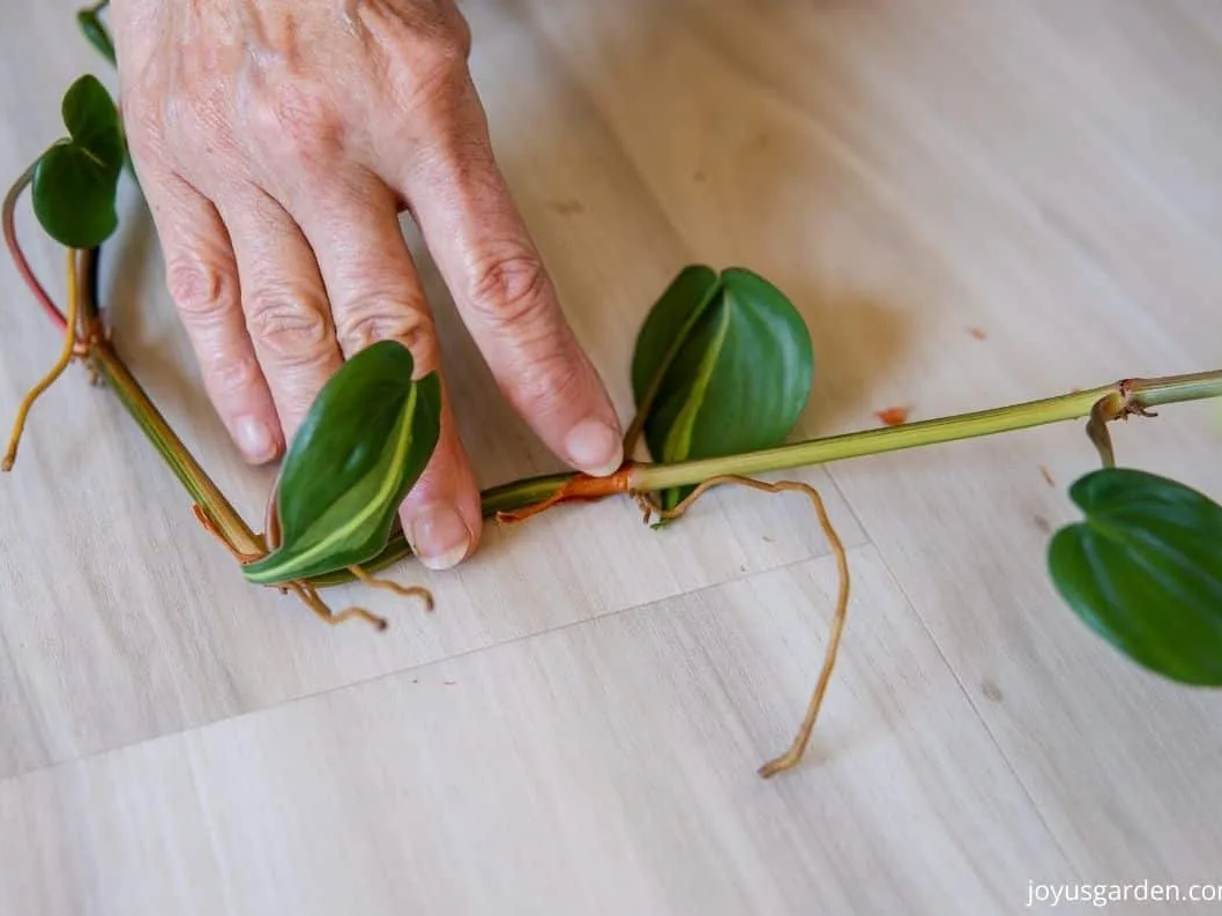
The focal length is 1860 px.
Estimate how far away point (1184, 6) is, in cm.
53.2
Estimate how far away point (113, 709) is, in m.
0.389
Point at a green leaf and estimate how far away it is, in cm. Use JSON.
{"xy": [351, 466], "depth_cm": 36.2}
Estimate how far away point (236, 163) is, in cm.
42.1
